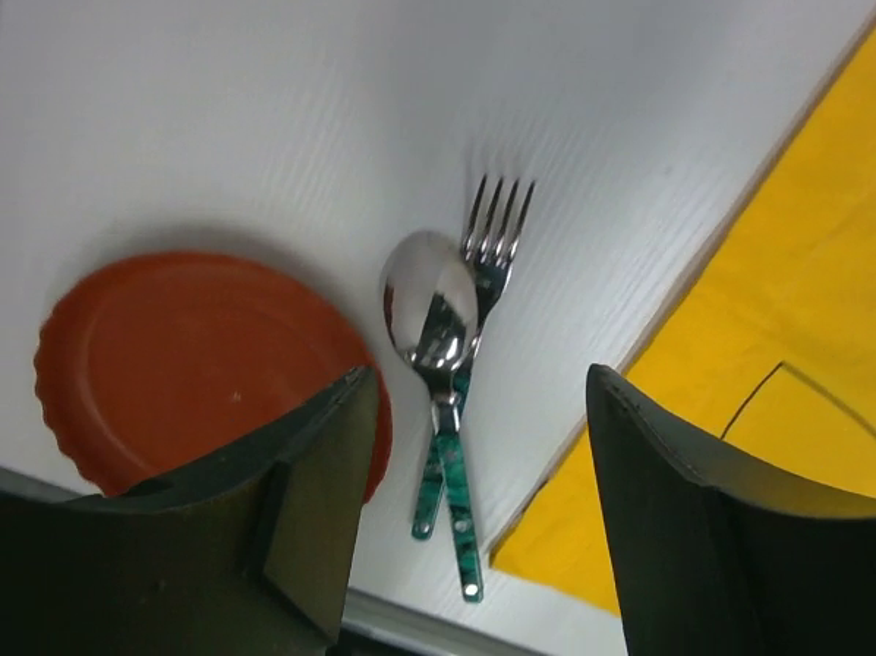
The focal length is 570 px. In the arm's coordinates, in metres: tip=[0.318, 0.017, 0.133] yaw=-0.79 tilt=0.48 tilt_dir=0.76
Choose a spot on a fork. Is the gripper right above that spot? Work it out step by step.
Fork: at (490, 270)
Spot straight below the gripper: (480, 250)
Gap right in the image: about 0.004 m
Gap up in the image: about -0.009 m
Image right, in the arm's axes = (cos(yaw), sin(yaw)) = (cos(-0.79), sin(-0.79)) = (0.704, -0.710)
Image up, in the arm's axes = (-sin(yaw), cos(yaw)) = (0.710, 0.704)
Move = gap right * image right + gap up * image up = 0.004 * (0.704, -0.710) + (-0.009) * (0.710, 0.704) = (-0.004, -0.009) m
New position = tip + move = (0.318, 0.017) + (-0.004, -0.009) = (0.314, 0.008) m
Length of the move = sqrt((-0.004)^2 + (-0.009)^2) = 0.010 m
Lined up (within 0.02 m)? 0.010 < 0.02, so yes
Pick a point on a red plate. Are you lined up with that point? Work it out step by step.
Red plate: at (191, 363)
Spot straight below the gripper: (480, 250)
Gap right in the image: about -0.146 m
Gap up in the image: about -0.059 m
Image right, in the arm's axes = (cos(yaw), sin(yaw)) = (cos(-0.79), sin(-0.79)) = (0.704, -0.710)
Image up, in the arm's axes = (-sin(yaw), cos(yaw)) = (0.710, 0.704)
Move = gap right * image right + gap up * image up = -0.146 * (0.704, -0.710) + (-0.059) * (0.710, 0.704) = (-0.145, 0.062) m
New position = tip + move = (0.318, 0.017) + (-0.145, 0.062) = (0.173, 0.079) m
Length of the move = sqrt((-0.145)^2 + 0.062^2) = 0.158 m
Lined up (within 0.02 m)? 0.158 >= 0.02, so no
